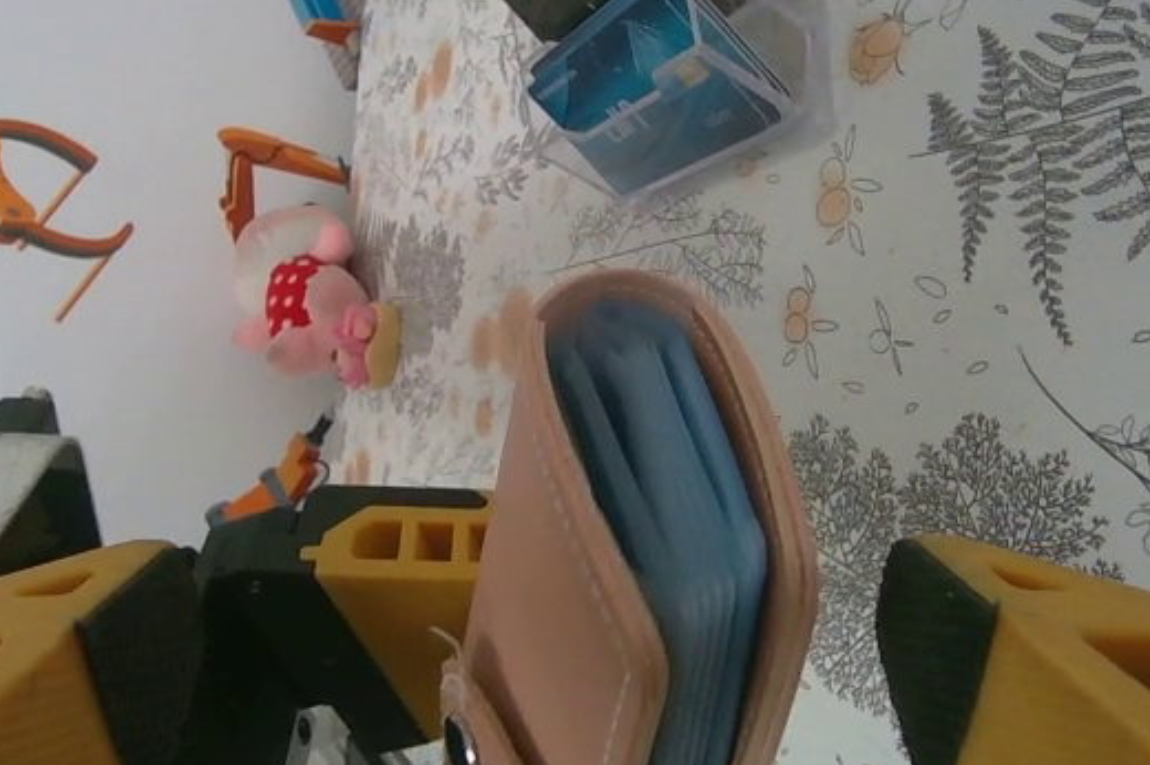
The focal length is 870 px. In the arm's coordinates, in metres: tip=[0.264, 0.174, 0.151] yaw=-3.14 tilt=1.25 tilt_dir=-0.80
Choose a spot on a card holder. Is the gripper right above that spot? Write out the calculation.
Card holder: pixel (560, 668)
Spot straight below the gripper: (550, 580)
Gap right in the image: about -0.002 m
Gap up in the image: about -0.009 m
Image right, in the arm's axes = (cos(yaw), sin(yaw)) = (cos(-3.14), sin(-3.14)) = (-1.000, -0.002)
Image up, in the arm's axes = (-sin(yaw), cos(yaw)) = (0.002, -1.000)
Move = gap right * image right + gap up * image up = -0.002 * (-1.000, -0.002) + (-0.009) * (0.002, -1.000) = (0.002, 0.009) m
New position = tip + move = (0.264, 0.174) + (0.002, 0.009) = (0.266, 0.183) m
Length of the move = sqrt(0.002^2 + 0.009^2) = 0.009 m
Lined up (within 0.02 m)? 0.009 < 0.02, so yes
